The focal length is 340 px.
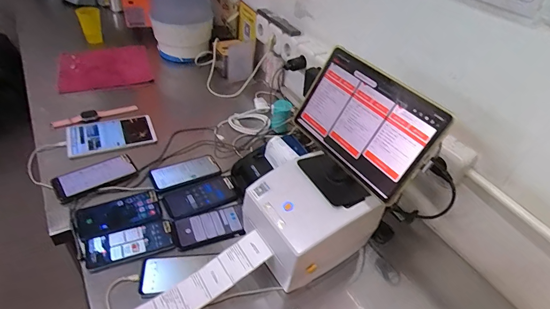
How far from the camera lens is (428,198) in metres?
0.802

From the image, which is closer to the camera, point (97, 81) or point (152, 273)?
point (152, 273)

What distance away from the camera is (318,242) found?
1.858 ft

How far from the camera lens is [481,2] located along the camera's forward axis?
582mm

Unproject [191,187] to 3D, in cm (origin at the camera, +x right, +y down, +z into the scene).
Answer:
(-19.5, 7.7, 80.1)

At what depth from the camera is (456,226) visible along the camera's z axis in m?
0.745

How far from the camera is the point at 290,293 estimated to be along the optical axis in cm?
65.3

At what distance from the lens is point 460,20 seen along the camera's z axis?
619mm

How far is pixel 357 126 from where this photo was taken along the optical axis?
23.05 inches

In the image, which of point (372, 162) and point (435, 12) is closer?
point (372, 162)

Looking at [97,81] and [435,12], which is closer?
[435,12]

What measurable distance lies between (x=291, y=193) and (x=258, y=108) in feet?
1.617

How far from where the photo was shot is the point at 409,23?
2.384 feet

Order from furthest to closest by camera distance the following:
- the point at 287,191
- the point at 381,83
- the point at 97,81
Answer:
the point at 97,81 → the point at 287,191 → the point at 381,83

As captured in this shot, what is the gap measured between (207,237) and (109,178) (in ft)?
0.899

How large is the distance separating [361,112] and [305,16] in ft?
1.822

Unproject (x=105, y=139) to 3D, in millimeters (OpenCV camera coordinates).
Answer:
(-443, -38, 894)

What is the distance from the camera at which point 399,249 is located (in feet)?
2.872

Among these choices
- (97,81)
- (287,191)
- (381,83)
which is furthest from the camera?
(97,81)

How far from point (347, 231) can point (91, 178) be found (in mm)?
585

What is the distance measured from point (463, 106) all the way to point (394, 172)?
244 mm

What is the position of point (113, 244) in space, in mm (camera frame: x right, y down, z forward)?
(-317, 176, 670)

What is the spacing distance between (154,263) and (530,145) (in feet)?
2.343
